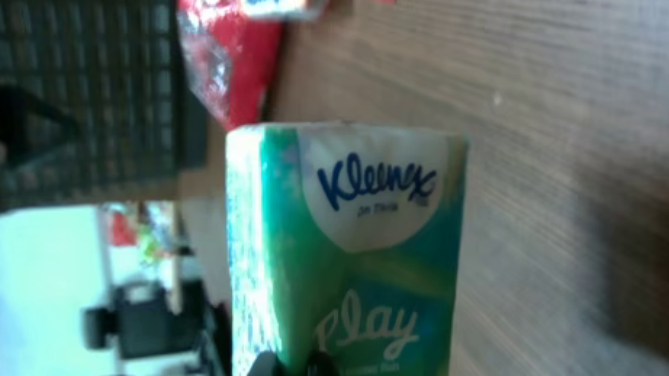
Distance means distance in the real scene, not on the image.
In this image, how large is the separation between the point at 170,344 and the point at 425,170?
9.309ft

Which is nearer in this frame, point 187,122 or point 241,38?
point 241,38

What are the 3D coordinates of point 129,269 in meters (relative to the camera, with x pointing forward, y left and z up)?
(2.569, 1.164, -0.461)

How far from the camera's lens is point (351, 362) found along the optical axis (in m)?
0.091

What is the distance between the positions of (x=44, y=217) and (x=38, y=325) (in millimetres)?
648

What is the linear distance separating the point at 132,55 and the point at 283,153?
49.1cm

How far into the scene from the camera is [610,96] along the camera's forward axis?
0.384 ft

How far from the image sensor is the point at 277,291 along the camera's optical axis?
84 millimetres

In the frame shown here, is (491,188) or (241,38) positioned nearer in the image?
(491,188)

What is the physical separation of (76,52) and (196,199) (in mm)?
292

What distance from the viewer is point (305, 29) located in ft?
0.916

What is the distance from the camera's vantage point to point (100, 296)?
2.552 meters

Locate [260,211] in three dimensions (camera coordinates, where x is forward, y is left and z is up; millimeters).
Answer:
(84, 13, -4)

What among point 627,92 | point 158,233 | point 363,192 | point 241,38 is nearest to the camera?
point 363,192

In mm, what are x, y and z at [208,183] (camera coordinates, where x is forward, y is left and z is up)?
(618, 170, 6)

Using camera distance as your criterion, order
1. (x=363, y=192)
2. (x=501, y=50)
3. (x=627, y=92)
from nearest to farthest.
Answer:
(x=363, y=192) < (x=627, y=92) < (x=501, y=50)

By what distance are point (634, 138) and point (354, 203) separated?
0.071m

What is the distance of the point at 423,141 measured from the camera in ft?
0.294

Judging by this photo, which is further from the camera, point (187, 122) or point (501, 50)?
point (187, 122)

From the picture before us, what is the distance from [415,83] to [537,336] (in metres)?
0.099

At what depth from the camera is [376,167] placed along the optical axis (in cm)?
8.7

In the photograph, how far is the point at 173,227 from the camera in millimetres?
2154

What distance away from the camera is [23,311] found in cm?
240.8
